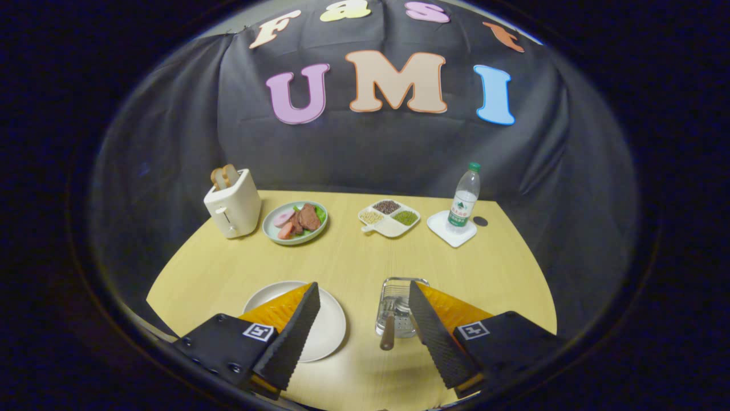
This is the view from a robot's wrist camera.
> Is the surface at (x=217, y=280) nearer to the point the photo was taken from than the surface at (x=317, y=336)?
no
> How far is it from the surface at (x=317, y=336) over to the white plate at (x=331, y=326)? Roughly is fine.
about 36 mm
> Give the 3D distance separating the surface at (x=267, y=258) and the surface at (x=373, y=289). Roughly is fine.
about 299 mm
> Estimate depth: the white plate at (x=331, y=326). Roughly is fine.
about 279 mm
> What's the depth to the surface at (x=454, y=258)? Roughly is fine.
about 423 mm
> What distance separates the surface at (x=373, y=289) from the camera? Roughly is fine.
about 364 mm
